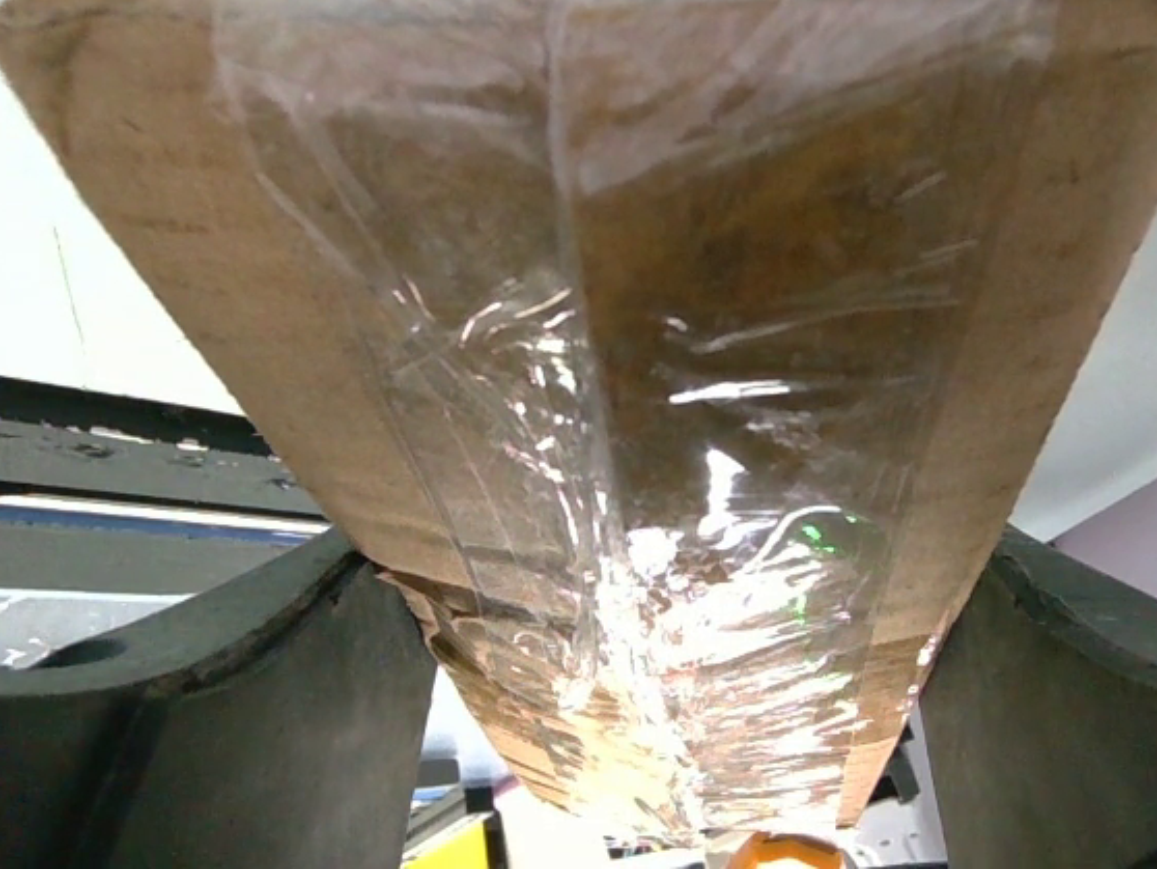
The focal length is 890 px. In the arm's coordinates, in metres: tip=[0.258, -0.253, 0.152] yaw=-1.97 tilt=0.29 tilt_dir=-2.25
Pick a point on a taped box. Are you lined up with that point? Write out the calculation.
Taped box: at (623, 183)
Spot straight below the gripper: (678, 479)
Error right in the picture ≈ -0.010 m
Error up in the picture ≈ 0.094 m
Picture right, in the arm's axes = (cos(yaw), sin(yaw)) = (cos(-1.97), sin(-1.97)) = (-0.389, -0.921)
Picture up, in the arm's axes = (-sin(yaw), cos(yaw)) = (0.921, -0.389)
Move = error right × picture right + error up × picture up = -0.010 × (-0.389, -0.921) + 0.094 × (0.921, -0.389) = (0.090, -0.027) m
New position = tip + move = (0.258, -0.253) + (0.090, -0.027) = (0.348, -0.280) m
Length of the move = √(0.090² + (-0.027)²) = 0.094 m
Lined up (within 0.02 m)? 0.094 ≥ 0.02, so no
